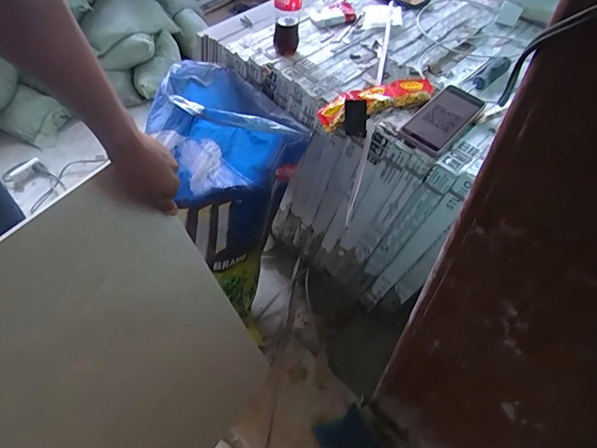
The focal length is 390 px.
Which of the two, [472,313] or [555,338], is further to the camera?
[472,313]

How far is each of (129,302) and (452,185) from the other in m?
0.511

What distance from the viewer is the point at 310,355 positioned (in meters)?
1.013

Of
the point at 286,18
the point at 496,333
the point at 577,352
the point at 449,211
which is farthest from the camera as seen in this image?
the point at 286,18

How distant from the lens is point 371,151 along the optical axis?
70.0 cm

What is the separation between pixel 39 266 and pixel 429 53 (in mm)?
784

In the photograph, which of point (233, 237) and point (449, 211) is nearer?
point (449, 211)

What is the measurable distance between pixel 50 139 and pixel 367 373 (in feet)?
4.764

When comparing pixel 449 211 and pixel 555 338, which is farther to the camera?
pixel 449 211

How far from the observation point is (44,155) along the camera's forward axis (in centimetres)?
149.4

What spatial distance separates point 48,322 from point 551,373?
1.881 ft

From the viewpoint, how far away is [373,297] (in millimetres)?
986

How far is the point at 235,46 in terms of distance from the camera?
85.1 centimetres

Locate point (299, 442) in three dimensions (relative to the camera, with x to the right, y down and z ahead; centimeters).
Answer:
(0.2, 49.3, 89.0)

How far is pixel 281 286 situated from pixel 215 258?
0.355 metres

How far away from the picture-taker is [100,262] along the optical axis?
1.688ft

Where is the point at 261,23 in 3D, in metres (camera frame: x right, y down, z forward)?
(-0.087, -0.466, 0.917)

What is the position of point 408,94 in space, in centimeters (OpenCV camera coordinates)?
(19.3, -22.8, 69.2)

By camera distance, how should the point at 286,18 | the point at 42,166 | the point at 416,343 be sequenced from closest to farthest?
1. the point at 416,343
2. the point at 286,18
3. the point at 42,166

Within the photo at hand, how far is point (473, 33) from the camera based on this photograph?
0.838 metres

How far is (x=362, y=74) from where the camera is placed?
77.0cm

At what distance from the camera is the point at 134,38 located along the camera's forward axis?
1.592 m

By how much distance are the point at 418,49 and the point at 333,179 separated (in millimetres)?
330
